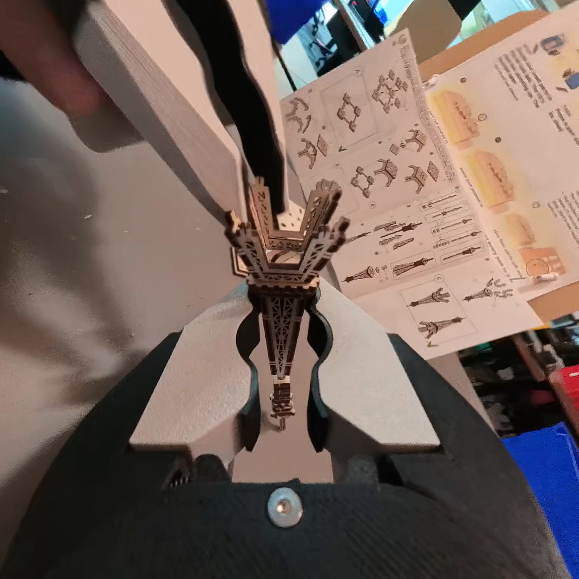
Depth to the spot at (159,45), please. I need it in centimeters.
7.5 centimeters from the camera.
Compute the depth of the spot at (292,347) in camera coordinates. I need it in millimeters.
The depth is 128 millimeters.
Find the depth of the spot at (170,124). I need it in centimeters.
8.0 centimeters, roughly.
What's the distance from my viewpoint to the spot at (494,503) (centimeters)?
Looks like 5.3 centimeters.
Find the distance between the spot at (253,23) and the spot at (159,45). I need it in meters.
About 0.050 meters, straight-line.
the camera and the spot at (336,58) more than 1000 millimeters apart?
Yep.
